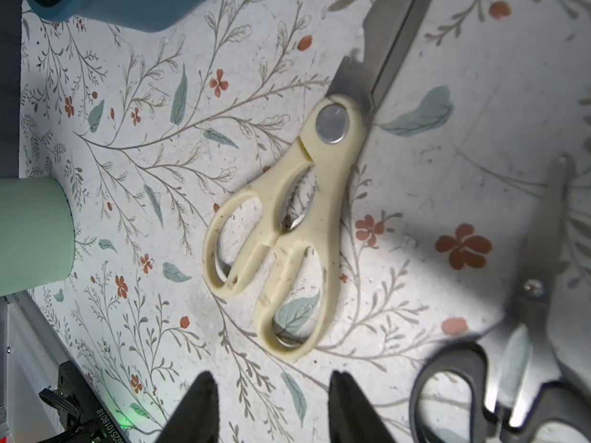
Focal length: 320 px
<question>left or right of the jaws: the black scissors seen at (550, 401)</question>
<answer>right</answer>
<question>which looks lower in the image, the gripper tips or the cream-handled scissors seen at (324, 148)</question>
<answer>the gripper tips</answer>
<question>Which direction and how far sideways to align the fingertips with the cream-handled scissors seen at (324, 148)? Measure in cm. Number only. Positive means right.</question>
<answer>1.9</answer>
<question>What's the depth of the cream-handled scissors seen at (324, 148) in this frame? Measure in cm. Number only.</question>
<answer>13.8</answer>
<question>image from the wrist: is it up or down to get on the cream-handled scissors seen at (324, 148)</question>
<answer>up</answer>
